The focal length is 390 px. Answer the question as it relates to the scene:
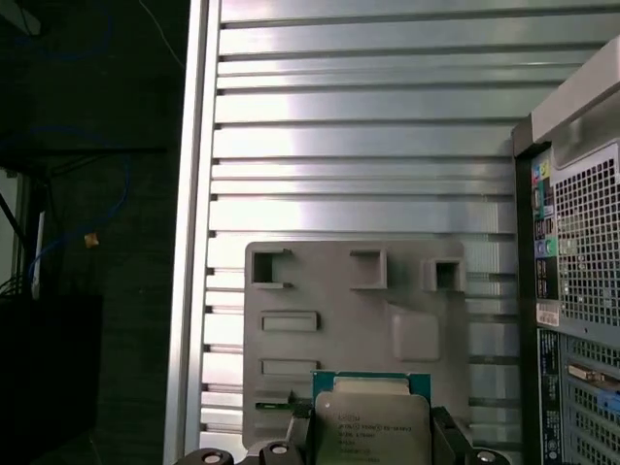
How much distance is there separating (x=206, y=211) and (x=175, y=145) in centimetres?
110.5

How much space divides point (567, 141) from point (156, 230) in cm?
130.0

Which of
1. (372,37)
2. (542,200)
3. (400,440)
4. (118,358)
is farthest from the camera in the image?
(118,358)

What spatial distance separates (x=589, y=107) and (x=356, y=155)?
19.6cm

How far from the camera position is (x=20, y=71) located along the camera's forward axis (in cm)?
147.0

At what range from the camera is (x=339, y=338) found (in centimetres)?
37.8

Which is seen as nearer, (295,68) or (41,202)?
(295,68)

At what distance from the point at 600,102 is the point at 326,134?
0.746ft

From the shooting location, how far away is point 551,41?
15.43 inches

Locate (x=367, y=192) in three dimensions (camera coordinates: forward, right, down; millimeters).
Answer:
(392, 59, -40)

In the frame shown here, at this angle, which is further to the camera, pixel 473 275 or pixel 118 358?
pixel 118 358

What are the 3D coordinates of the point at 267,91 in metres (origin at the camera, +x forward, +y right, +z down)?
(0.405, -0.044, -0.148)

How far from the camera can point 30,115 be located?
144.7 centimetres

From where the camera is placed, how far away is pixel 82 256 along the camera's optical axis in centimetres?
137.0

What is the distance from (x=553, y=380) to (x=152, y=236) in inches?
51.37

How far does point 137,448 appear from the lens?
129.8 centimetres

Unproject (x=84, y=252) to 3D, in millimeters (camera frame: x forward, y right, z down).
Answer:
(1371, -810, 73)

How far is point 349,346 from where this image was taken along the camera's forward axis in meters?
0.377

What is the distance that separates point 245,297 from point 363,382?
9.34 inches

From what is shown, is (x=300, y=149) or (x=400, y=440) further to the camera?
(x=300, y=149)

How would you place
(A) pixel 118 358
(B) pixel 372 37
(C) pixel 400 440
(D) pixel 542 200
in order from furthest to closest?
(A) pixel 118 358, (B) pixel 372 37, (D) pixel 542 200, (C) pixel 400 440

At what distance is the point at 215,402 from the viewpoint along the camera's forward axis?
38.1cm

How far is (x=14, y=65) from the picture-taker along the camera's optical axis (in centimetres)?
147.5
